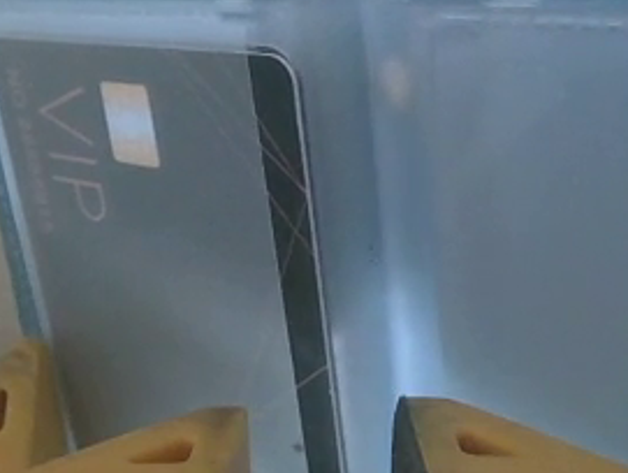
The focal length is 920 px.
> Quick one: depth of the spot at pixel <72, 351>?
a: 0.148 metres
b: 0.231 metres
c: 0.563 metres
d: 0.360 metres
a
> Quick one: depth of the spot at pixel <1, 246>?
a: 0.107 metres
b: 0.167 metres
b
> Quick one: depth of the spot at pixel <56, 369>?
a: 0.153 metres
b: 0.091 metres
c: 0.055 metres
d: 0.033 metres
a
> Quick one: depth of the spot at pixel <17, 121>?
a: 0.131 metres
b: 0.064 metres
a
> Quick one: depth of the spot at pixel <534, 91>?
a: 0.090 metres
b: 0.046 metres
a
